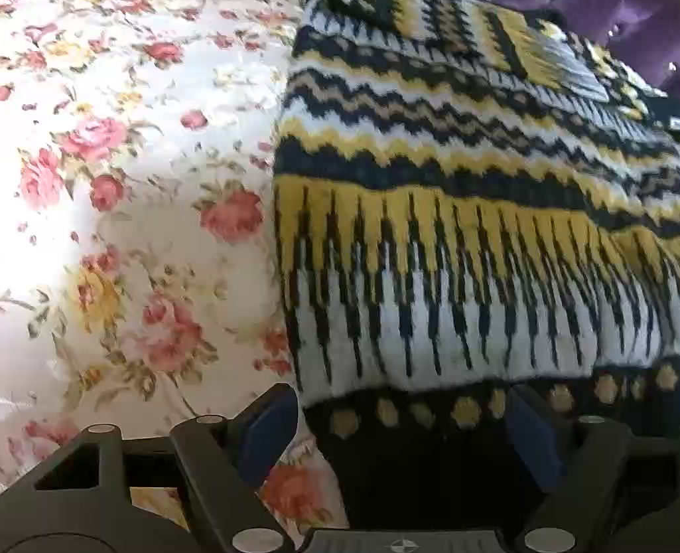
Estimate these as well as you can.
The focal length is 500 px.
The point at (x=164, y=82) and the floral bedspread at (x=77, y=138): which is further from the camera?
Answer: the point at (x=164, y=82)
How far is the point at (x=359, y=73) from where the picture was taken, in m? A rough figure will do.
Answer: 0.26 meters
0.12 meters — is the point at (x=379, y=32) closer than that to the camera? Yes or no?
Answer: no
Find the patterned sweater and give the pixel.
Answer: (x=475, y=211)
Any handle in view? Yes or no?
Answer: no
